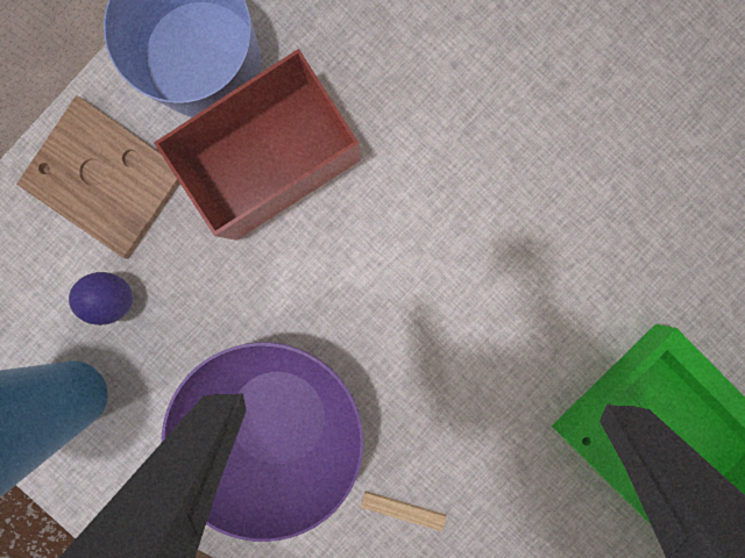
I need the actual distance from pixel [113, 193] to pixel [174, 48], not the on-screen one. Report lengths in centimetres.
13

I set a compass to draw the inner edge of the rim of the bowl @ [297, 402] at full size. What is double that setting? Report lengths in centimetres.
14

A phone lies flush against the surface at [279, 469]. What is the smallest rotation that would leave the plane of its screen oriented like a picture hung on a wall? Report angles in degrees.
54

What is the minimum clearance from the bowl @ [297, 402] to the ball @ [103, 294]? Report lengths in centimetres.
8

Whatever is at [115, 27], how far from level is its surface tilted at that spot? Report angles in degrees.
84

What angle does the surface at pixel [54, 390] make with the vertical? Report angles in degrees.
8

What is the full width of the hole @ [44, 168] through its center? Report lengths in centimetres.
1

